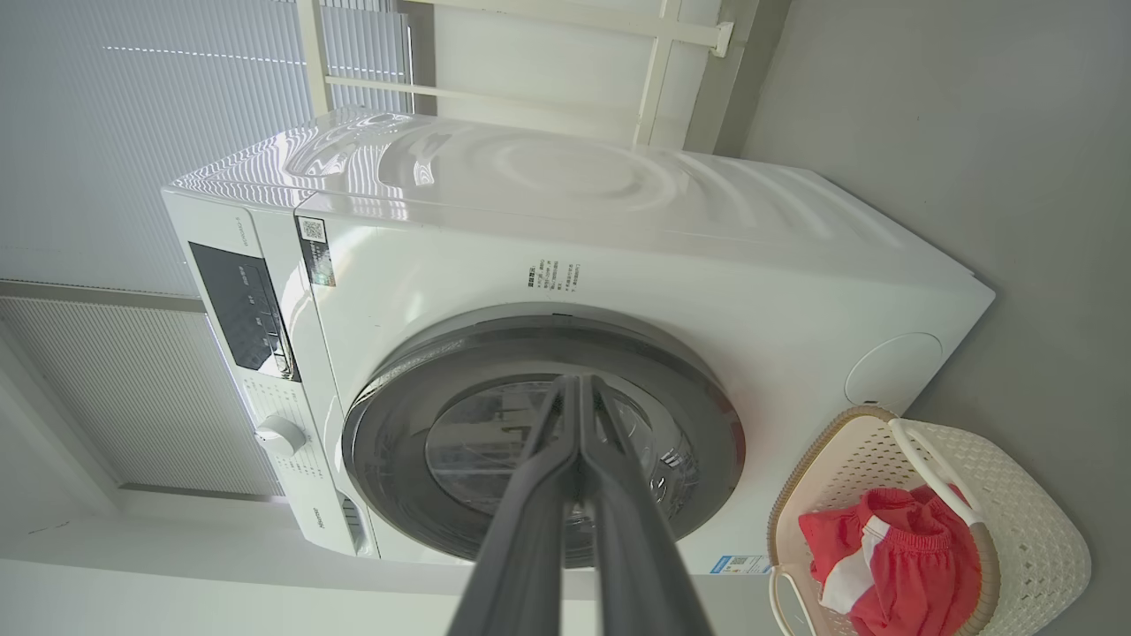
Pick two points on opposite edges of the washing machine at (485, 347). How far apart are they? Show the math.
Real size ≈ 77.0 cm
Endpoints: (209, 315), (914, 397)
Apparent size = sqrt((914 - 209)^2 + (397 - 315)^2) = 710 px
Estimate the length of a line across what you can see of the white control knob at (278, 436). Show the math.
Real size ≈ 5.2 cm
Endpoints: (264, 421), (294, 452)
Apparent size = sqrt((294 - 264)^2 + (452 - 421)^2) = 43 px
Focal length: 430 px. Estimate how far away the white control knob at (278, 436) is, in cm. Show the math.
Distance from the camera = focal length * real size / apparent size = 430 * 5.2 / 43 = 52.0 cm
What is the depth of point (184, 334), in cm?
141.7
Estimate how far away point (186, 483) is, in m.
1.794
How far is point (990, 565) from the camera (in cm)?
27.4
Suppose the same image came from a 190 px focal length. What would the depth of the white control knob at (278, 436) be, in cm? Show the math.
Distance from the camera = focal length * real size / apparent size = 190 * 5.2 / 43 = 23.0 cm
